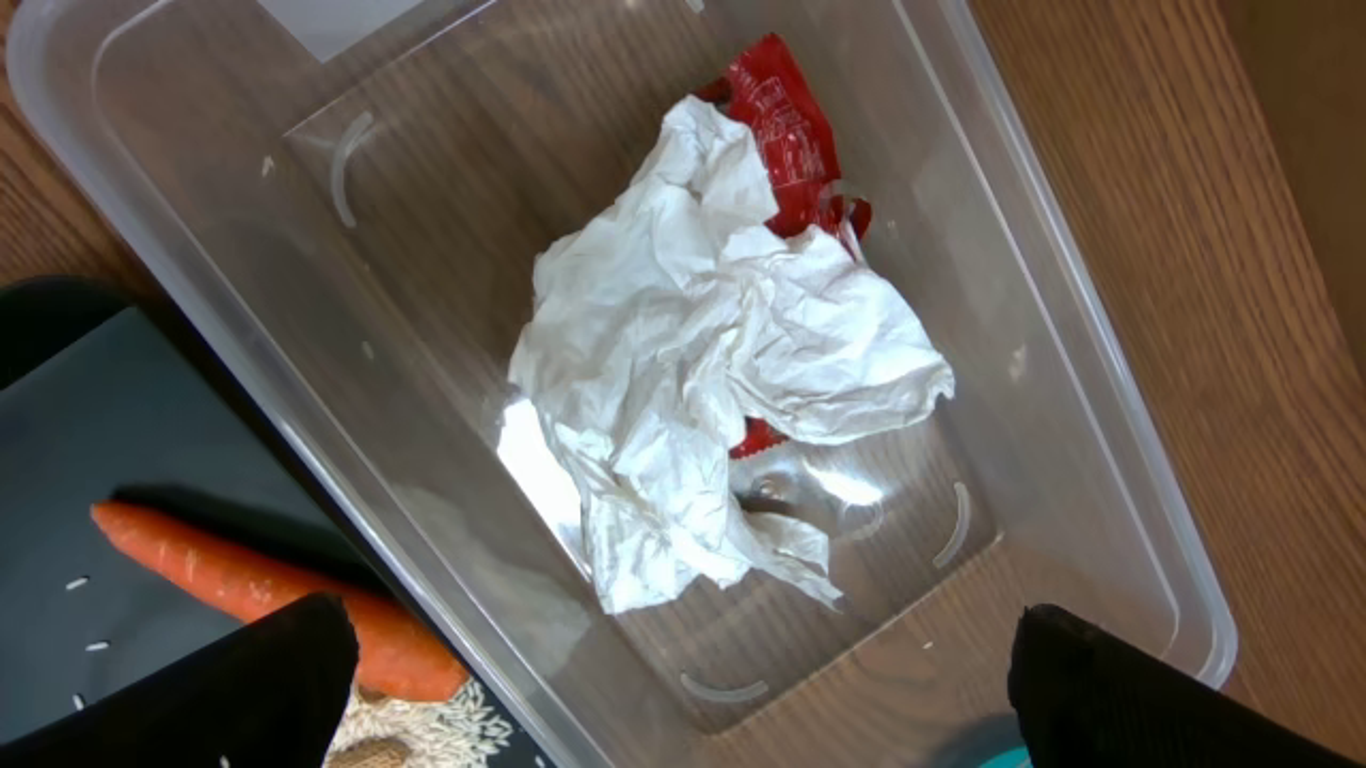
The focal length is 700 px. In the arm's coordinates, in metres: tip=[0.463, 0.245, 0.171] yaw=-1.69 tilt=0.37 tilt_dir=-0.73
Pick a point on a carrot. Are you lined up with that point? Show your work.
Carrot: at (240, 583)
Going straight down, the gripper lands at: (595, 425)
Error right in the picture ≈ -0.116 m
Error up in the picture ≈ -0.053 m
Picture right, in the arm's axes = (cos(yaw), sin(yaw)) = (cos(-1.69), sin(-1.69)) = (-0.119, -0.993)
Picture up, in the arm's axes = (-sin(yaw), cos(yaw)) = (0.993, -0.119)
Move = error right · picture right + error up · picture up = -0.116 · (-0.119, -0.993) + (-0.053) · (0.993, -0.119) = (-0.039, 0.121) m
Target = tip + move = (0.463, 0.245) + (-0.039, 0.121) = (0.424, 0.366) m
Length of the move = √((-0.039)² + 0.121²) = 0.127 m
Lined up (within 0.02 m)? 0.127 ≥ 0.02, so no
